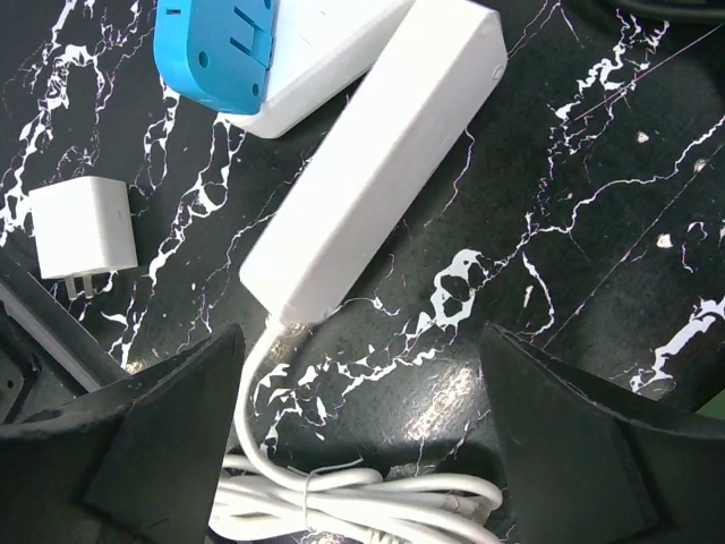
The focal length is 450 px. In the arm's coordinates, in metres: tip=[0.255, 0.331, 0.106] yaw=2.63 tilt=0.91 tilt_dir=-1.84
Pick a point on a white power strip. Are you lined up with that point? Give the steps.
White power strip: pixel (442, 65)
Where the gripper would land, going straight down: (416, 312)
Gap right in the picture ≈ 0.024 m
Gap up in the picture ≈ 0.103 m
Picture right, in the arm's axes = (cos(yaw), sin(yaw)) = (cos(2.63), sin(2.63)) = (-0.872, 0.490)
Picture up, in the arm's axes = (-sin(yaw), cos(yaw)) = (-0.490, -0.872)
Move = gap right * picture right + gap up * picture up = 0.024 * (-0.872, 0.490) + 0.103 * (-0.490, -0.872) = (-0.071, -0.078) m
Goal = tip + move = (0.255, 0.331) + (-0.071, -0.078) = (0.184, 0.253) m
Distance to move = sqrt((-0.071)^2 + (-0.078)^2) = 0.105 m
Lined up (within 0.02 m)? 0.105 >= 0.02, so no
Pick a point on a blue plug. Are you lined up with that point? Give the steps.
Blue plug: pixel (212, 44)
Where the gripper would land, going straight down: (416, 312)
Gap right in the picture ≈ -0.065 m
Gap up in the picture ≈ 0.113 m
Picture right, in the arm's axes = (cos(yaw), sin(yaw)) = (cos(2.63), sin(2.63)) = (-0.872, 0.490)
Picture up, in the arm's axes = (-sin(yaw), cos(yaw)) = (-0.490, -0.872)
Move = gap right * picture right + gap up * picture up = -0.065 * (-0.872, 0.490) + 0.113 * (-0.490, -0.872) = (0.001, -0.130) m
Goal = tip + move = (0.255, 0.331) + (0.001, -0.130) = (0.256, 0.201) m
Distance to move = sqrt(0.001^2 + (-0.130)^2) = 0.130 m
Lined up (within 0.02 m)? 0.130 >= 0.02, so no
